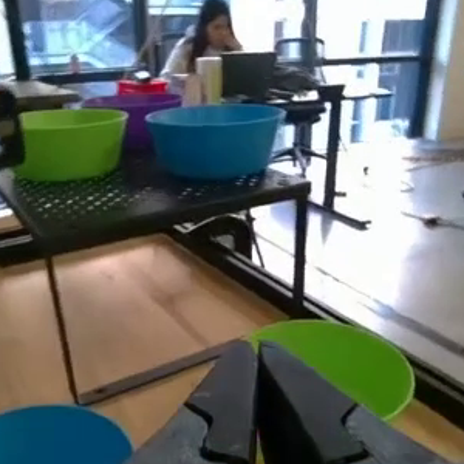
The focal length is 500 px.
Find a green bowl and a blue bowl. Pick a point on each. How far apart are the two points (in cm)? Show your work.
Green bowl: at (354, 359), depth: about 36.9 cm
Blue bowl: at (214, 139), depth: about 39.8 cm
Offset across the image: about 19.8 cm
Depth offset = 39.8 - 36.9 = 2.9 cm
Straight-line distance = sqrt(offset across the image^2 + depth offset^2) = sqrt(19.8^2 + 2.9^2) = 20.0 cm
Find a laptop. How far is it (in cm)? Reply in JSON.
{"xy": [249, 65], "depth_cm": 243.5}
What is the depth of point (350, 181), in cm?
415.8
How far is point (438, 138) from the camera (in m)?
5.172
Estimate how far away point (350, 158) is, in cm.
472.0
